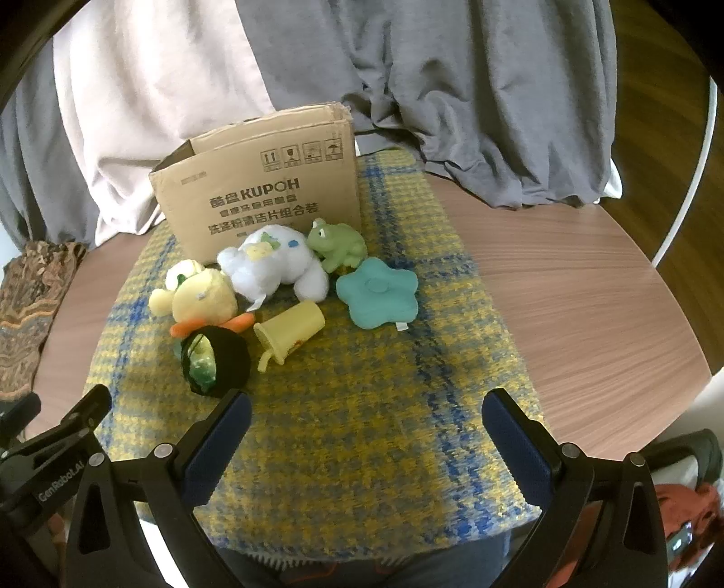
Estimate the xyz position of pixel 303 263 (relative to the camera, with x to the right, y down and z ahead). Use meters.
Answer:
(-0.062, -0.047, 0.271)

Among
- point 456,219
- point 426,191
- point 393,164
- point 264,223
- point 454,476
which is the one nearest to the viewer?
point 454,476

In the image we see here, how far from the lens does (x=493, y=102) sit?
35.7 centimetres

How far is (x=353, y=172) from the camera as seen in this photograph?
0.273 meters

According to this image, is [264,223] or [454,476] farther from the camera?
[264,223]

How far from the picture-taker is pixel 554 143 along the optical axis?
0.363m

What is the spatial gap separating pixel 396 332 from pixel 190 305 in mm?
193

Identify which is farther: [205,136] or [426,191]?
[426,191]

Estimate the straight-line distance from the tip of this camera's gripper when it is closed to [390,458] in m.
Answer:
0.094

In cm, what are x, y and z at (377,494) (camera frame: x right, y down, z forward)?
(0.8, 13.2, 16.9)

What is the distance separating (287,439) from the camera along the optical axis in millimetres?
197

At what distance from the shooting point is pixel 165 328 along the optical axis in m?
0.273

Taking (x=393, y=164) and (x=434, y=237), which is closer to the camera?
(x=434, y=237)

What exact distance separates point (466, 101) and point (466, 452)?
56.9 cm

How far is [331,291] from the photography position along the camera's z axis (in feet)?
0.955

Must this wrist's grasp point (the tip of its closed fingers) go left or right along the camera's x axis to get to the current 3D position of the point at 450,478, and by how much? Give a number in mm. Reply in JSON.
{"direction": "right", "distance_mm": 61}

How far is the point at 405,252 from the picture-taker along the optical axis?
32.3 centimetres

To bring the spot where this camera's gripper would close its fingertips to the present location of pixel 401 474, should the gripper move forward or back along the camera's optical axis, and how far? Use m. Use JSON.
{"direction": "forward", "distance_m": 0.049}

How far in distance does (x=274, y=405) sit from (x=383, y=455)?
98 mm

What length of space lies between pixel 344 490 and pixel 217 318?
0.612ft

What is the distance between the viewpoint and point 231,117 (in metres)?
0.394

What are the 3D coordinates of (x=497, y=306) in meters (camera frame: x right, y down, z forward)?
(0.139, -0.004, 0.272)

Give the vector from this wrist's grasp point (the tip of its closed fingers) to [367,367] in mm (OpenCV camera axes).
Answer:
(1, 12, 105)

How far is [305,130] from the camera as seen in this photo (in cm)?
22.5

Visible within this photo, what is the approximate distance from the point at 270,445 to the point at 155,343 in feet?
0.643

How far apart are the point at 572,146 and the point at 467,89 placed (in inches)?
9.07

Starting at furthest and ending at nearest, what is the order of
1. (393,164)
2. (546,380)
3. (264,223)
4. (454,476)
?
1. (393,164)
2. (264,223)
3. (546,380)
4. (454,476)
